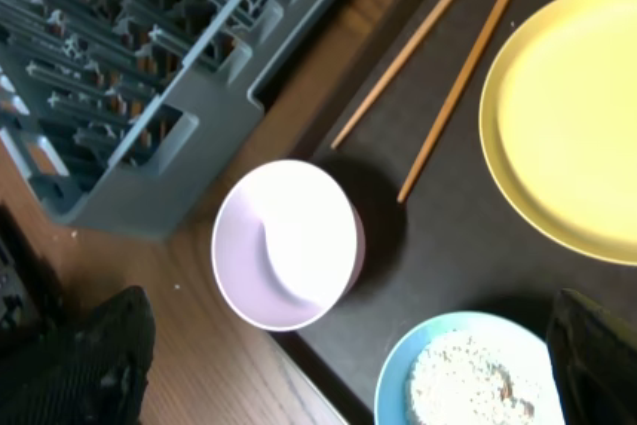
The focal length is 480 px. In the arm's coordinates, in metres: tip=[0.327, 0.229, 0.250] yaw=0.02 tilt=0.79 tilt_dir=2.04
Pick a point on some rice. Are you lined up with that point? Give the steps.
Rice: at (465, 390)
Going straight down, the gripper lands at: (498, 300)
Gap right in the image ≈ -0.021 m
Gap up in the image ≈ -0.055 m
Image right, in the arm's axes = (cos(yaw), sin(yaw)) = (cos(0.02), sin(0.02)) = (1.000, 0.020)
Image up, in the arm's axes = (-sin(yaw), cos(yaw)) = (-0.020, 1.000)
Move = gap right * image right + gap up * image up = -0.021 * (1.000, 0.020) + (-0.055) * (-0.020, 1.000) = (-0.020, -0.055) m
Target = tip + move = (0.327, 0.229) + (-0.020, -0.055) = (0.307, 0.174) m
Length of the move = sqrt((-0.020)^2 + (-0.055)^2) = 0.059 m
Lined up (within 0.02 m)? 0.059 >= 0.02, so no
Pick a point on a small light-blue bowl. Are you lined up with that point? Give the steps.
Small light-blue bowl: at (492, 327)
Going straight down, the gripper lands at: (498, 300)
Gap right in the image ≈ 0.000 m
Gap up in the image ≈ -0.016 m
Image right, in the arm's axes = (cos(yaw), sin(yaw)) = (cos(0.02), sin(0.02)) = (1.000, 0.020)
Image up, in the arm's axes = (-sin(yaw), cos(yaw)) = (-0.020, 1.000)
Move = gap right * image right + gap up * image up = 0.000 * (1.000, 0.020) + (-0.016) * (-0.020, 1.000) = (0.000, -0.016) m
Target = tip + move = (0.327, 0.229) + (0.000, -0.016) = (0.327, 0.213) m
Length of the move = sqrt(0.000^2 + (-0.016)^2) = 0.016 m
Lined up (within 0.02 m)? 0.016 < 0.02, so yes
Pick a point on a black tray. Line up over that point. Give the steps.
Black tray: at (459, 256)
Going straight down, the gripper lands at: (498, 300)
Gap right in the image ≈ -0.023 m
Gap up in the image ≈ 0.028 m
Image right, in the arm's axes = (cos(yaw), sin(yaw)) = (cos(0.02), sin(0.02)) = (1.000, 0.020)
Image up, in the arm's axes = (-sin(yaw), cos(yaw)) = (-0.020, 1.000)
Move = gap right * image right + gap up * image up = -0.023 * (1.000, 0.020) + 0.028 * (-0.020, 1.000) = (-0.024, 0.028) m
Target = tip + move = (0.327, 0.229) + (-0.024, 0.028) = (0.303, 0.257) m
Length of the move = sqrt((-0.024)^2 + 0.028^2) = 0.037 m
Lined up before moving (within 0.02 m)? 0.037 >= 0.02, so no
